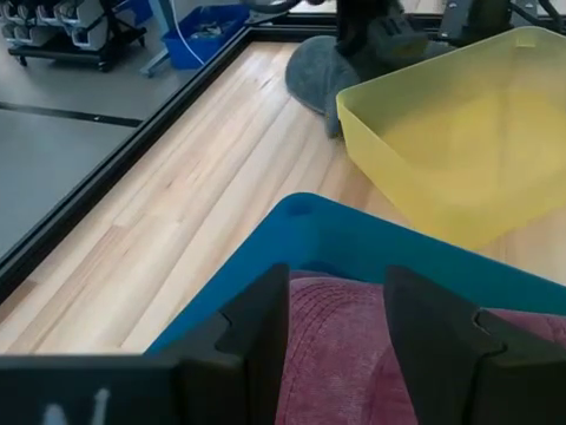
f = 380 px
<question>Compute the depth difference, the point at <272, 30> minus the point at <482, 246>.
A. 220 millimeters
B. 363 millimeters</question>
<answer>B.</answer>
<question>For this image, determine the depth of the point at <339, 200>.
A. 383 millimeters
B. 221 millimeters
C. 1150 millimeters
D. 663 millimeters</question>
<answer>A.</answer>
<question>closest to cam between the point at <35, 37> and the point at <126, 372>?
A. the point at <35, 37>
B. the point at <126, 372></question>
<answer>B.</answer>
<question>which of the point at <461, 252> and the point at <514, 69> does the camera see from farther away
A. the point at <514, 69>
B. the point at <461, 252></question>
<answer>A.</answer>
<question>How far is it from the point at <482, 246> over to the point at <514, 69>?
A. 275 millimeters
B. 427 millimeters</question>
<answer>A.</answer>
